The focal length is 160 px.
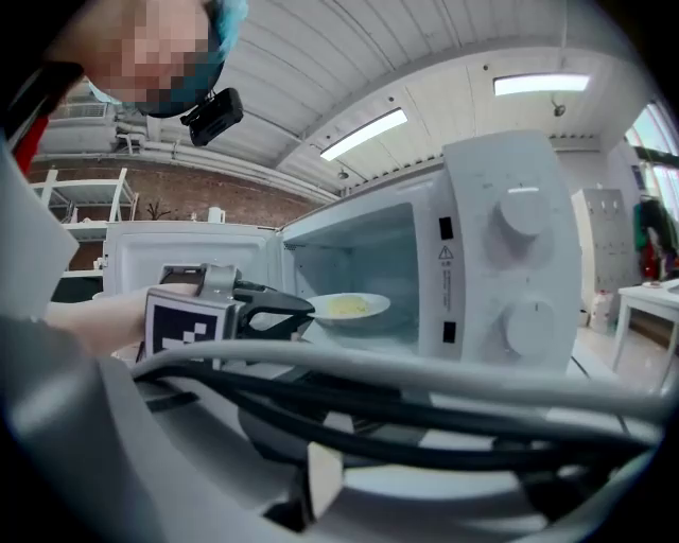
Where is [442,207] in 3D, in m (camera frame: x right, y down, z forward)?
(0.086, -0.050, 0.115)

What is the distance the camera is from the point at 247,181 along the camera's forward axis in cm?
207.4

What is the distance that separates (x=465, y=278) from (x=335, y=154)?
2.160m

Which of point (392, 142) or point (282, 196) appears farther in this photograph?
point (282, 196)

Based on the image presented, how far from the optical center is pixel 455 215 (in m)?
0.106

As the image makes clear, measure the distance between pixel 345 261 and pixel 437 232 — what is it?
0.335 m

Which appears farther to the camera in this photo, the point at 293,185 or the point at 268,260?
the point at 293,185

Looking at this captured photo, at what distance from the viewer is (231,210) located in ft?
6.318

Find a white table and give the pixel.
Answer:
(649, 303)

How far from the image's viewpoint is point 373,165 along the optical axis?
2480 mm

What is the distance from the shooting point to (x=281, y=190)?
2.519 metres

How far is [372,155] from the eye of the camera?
220.1 cm

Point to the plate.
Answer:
(351, 308)

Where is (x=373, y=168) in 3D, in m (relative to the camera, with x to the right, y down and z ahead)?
(0.617, -1.775, 2.538)

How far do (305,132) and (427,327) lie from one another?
237.5cm

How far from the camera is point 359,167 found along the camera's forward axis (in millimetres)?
2500

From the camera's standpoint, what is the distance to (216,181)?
1.740m

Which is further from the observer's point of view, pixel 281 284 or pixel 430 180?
pixel 281 284

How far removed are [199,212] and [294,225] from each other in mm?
2246
